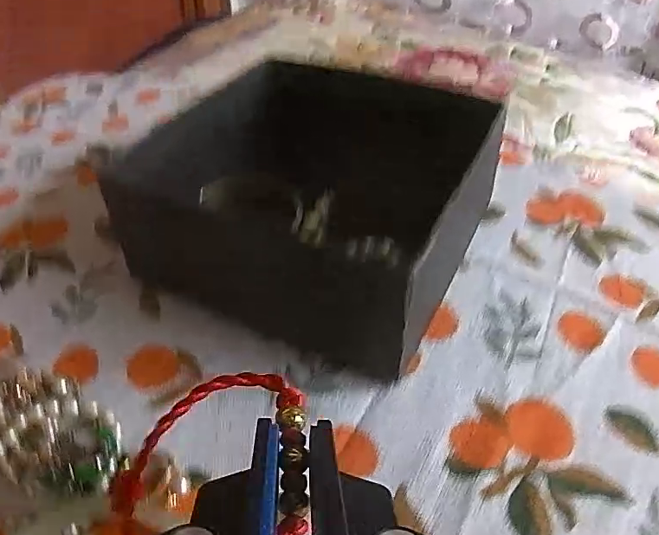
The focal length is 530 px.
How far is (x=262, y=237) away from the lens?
162 millimetres

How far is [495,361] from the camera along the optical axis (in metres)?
0.189

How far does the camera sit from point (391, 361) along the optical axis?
17.1 centimetres

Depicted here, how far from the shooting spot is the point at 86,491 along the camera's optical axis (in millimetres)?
151

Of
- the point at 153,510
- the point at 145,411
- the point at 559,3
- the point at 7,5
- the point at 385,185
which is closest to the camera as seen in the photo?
the point at 153,510

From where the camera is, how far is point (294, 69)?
0.260m

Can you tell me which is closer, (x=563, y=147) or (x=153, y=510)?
(x=153, y=510)

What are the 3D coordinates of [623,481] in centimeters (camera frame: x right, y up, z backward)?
(10.1, -7.0, -15.0)

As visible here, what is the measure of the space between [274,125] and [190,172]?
0.064m

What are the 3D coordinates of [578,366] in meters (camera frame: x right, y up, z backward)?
(0.096, -0.036, -0.186)

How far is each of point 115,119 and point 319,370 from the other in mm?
258

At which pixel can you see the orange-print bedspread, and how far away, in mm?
[643, 415], 168 mm

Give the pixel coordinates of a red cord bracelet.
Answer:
(202, 407)

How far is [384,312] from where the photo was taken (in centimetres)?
15.7

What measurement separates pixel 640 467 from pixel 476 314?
8.8cm

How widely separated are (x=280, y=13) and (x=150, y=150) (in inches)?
47.35

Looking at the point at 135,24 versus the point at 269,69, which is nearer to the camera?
the point at 269,69

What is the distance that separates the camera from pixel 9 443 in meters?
0.157

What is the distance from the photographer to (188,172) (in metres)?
0.233
